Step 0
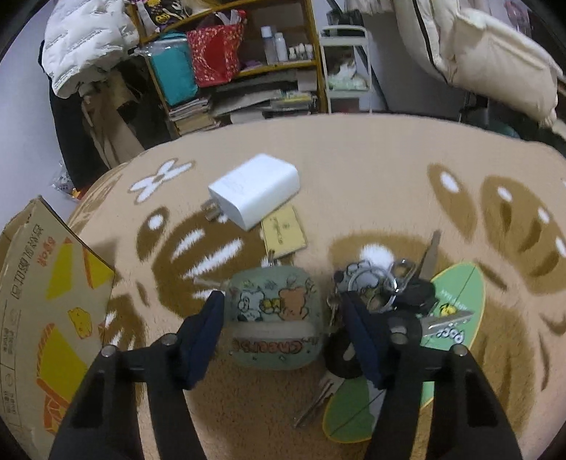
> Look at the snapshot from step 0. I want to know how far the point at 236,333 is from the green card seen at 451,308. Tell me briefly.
Just about 12.9 cm.
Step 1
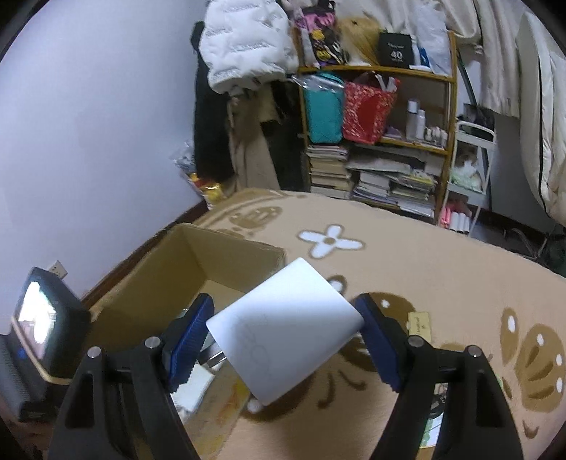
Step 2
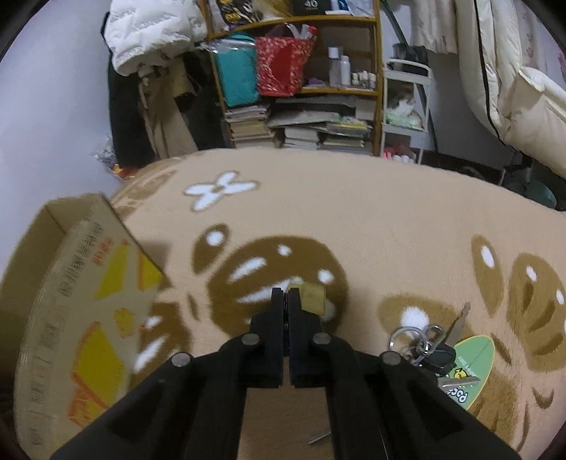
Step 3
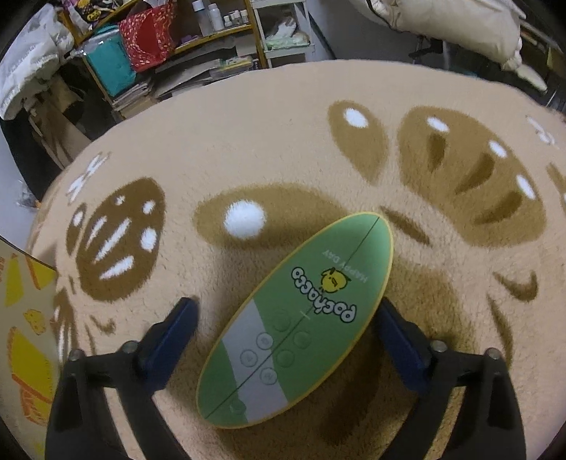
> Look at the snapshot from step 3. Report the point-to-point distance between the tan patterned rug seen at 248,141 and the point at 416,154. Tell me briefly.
Somewhere around 13.2 cm.
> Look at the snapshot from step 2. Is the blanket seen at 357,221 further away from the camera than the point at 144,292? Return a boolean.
true
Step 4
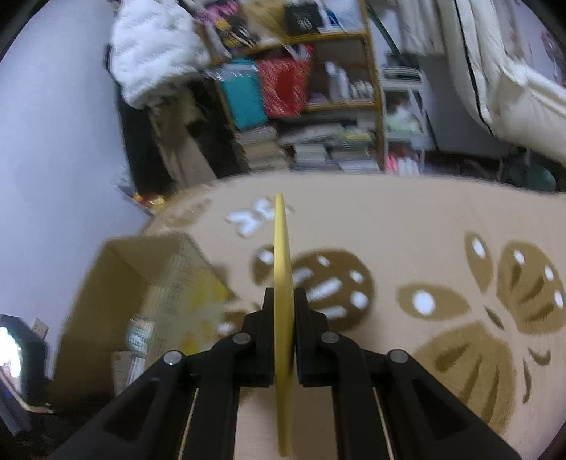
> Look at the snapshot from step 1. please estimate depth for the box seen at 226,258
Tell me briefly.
It's 25.6 cm away.
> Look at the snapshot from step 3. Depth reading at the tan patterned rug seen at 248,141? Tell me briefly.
Its depth is about 17.2 cm.
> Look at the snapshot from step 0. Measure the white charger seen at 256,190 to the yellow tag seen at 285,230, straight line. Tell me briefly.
Looks like 3.8 cm.
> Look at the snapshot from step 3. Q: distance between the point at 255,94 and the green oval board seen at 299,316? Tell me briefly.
Roughly 22.8 cm.
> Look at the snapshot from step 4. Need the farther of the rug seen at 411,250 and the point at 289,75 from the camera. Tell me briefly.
The point at 289,75 is further.
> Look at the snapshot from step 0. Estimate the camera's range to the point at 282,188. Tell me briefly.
Maybe 18.0 cm.
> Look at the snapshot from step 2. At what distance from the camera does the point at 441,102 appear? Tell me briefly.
Approximately 80.3 cm.
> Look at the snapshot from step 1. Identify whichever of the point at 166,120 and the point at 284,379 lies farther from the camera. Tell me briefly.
The farther one is the point at 166,120.
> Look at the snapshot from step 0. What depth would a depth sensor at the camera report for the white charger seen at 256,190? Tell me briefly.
Approximately 16.8 cm.
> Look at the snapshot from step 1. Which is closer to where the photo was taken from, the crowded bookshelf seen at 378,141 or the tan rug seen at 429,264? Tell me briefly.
The tan rug is nearer.
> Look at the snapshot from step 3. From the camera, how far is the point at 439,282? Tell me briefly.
Its depth is about 9.7 cm.
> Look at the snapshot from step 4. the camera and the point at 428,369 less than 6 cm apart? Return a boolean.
false
